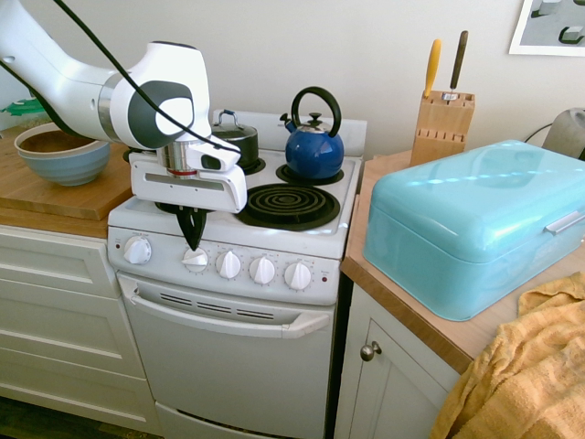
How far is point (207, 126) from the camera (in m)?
0.561
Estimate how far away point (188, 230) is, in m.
0.651
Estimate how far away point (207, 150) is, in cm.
55.3
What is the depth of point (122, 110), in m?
0.427
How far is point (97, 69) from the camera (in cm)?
46.3
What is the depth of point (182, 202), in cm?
61.7
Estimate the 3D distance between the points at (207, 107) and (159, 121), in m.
0.116
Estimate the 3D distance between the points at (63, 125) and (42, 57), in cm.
9.1
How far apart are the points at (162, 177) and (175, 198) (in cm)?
4.1
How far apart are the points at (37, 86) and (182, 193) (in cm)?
24.3
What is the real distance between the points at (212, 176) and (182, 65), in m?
0.168
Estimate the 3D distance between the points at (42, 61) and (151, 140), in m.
0.144
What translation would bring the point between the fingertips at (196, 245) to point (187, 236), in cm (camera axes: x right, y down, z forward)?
-1.0, -1.8, -2.0
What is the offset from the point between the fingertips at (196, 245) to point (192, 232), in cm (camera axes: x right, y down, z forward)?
0.1, -2.5, -2.7
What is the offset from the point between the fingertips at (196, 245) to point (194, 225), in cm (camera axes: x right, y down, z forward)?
0.6, -3.9, -3.5
